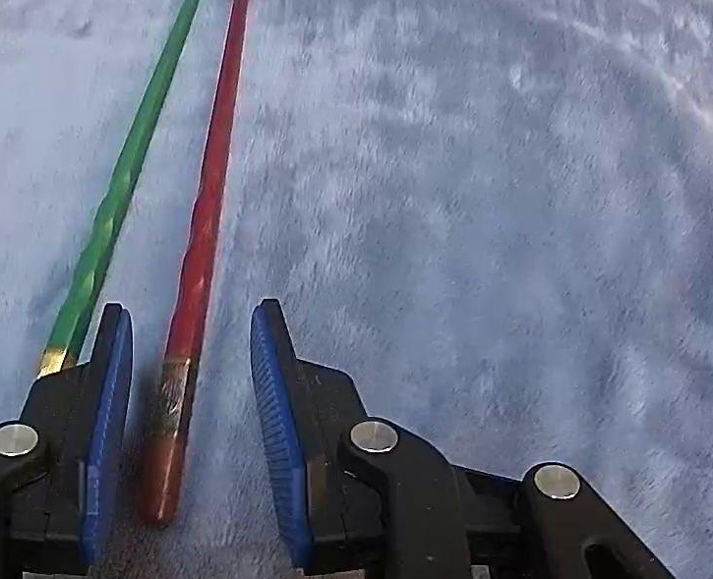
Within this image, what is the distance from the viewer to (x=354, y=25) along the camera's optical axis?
206 millimetres

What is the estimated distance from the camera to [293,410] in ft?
0.30

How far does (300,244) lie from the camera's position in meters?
0.16

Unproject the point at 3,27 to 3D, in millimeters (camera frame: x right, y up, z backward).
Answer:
(-153, 114, -218)

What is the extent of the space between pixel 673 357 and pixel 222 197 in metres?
0.13

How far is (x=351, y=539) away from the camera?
7.4 centimetres

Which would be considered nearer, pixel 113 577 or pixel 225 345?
pixel 113 577

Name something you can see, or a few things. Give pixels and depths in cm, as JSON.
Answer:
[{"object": "red chopstick", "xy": [211, 202], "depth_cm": 16.7}]

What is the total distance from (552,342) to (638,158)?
69mm

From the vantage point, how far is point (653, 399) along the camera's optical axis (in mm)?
137

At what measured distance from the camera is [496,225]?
16.3 centimetres

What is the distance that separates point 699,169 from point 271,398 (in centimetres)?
15.0

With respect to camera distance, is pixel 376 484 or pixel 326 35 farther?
pixel 326 35

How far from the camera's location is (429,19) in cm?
20.7

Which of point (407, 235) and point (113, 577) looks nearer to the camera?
point (113, 577)

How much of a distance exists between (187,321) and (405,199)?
2.66 inches

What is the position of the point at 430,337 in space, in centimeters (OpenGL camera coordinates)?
(1.8, -1.2, -14.8)

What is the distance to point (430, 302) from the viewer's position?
153 mm
